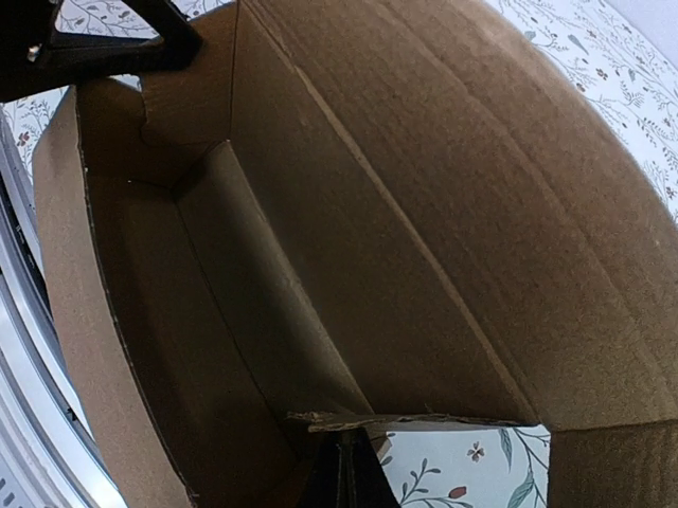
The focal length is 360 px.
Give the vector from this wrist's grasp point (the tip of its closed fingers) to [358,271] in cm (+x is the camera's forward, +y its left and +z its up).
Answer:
(2.5, -0.5, 4.6)

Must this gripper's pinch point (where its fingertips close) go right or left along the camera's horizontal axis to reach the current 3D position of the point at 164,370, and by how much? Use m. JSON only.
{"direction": "left", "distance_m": 0.070}

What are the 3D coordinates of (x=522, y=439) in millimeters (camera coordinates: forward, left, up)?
(175, -107, -111)

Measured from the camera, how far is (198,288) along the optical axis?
0.17 meters

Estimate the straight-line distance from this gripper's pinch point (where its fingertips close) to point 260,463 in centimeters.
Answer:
6.9

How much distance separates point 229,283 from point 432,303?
0.12 m

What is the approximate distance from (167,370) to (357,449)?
8.8 cm

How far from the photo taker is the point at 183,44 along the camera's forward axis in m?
0.11

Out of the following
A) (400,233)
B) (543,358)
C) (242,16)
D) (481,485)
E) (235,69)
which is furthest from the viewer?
(481,485)

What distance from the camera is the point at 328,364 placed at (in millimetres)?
164

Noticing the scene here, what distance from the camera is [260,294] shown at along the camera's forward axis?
174mm

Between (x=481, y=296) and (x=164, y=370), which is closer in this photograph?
(x=481, y=296)

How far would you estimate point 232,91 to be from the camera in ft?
0.52

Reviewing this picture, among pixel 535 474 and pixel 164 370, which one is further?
pixel 535 474

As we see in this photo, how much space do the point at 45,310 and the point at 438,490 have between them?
25.8cm

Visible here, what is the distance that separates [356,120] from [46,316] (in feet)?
0.72

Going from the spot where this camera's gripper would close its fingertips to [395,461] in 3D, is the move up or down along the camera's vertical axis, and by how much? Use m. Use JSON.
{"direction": "down", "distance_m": 0.058}

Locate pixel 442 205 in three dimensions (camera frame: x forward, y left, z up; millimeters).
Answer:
(73, -21, 10)

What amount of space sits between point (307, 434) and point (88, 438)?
130 millimetres

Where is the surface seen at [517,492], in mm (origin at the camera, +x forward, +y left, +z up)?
(165, -106, -144)

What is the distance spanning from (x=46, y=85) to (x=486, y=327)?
0.15m

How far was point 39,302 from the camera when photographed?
6.84 inches

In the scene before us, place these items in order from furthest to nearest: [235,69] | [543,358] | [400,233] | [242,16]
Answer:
1. [235,69]
2. [242,16]
3. [400,233]
4. [543,358]

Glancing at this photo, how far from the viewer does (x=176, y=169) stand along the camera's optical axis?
0.604 feet

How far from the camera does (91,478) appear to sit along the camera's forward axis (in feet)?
0.47

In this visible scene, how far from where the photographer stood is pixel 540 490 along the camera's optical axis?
0.543 feet

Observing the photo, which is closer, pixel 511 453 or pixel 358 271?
pixel 358 271
